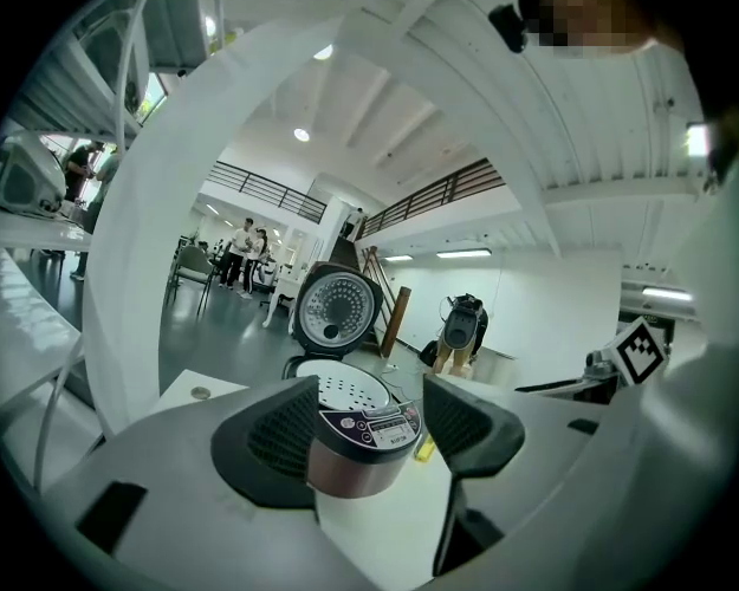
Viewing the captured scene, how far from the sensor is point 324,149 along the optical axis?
15.606 feet

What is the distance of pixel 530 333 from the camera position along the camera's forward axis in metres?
2.102

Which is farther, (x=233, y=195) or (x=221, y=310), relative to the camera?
(x=233, y=195)

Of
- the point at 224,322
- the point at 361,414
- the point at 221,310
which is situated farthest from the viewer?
the point at 221,310

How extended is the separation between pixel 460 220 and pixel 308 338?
274.6 cm

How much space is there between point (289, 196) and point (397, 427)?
21.064 ft

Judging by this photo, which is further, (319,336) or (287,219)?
(287,219)

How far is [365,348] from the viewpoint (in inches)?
119.95

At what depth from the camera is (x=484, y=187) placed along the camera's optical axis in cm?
218.4

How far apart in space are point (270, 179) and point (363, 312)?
635.2 centimetres

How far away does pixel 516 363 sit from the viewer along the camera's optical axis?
7.104 ft

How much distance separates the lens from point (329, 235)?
2.487m

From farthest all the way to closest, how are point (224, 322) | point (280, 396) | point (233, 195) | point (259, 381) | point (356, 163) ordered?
point (356, 163) > point (233, 195) > point (224, 322) > point (259, 381) > point (280, 396)

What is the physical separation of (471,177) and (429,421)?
142.29 inches

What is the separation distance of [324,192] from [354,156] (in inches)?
63.49

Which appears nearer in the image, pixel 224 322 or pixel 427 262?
pixel 224 322

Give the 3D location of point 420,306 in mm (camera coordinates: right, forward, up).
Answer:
(1230, 4204, -275)

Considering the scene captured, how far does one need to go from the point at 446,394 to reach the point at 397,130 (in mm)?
5861

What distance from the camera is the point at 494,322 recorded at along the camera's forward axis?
2.653m

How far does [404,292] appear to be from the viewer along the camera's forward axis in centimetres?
305.0

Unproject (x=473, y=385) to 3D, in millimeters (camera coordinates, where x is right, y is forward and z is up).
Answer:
(44, 65, -39)

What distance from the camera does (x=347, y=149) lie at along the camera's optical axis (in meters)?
4.936

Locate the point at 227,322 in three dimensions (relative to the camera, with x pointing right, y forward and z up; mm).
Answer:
(-1878, 1990, -361)
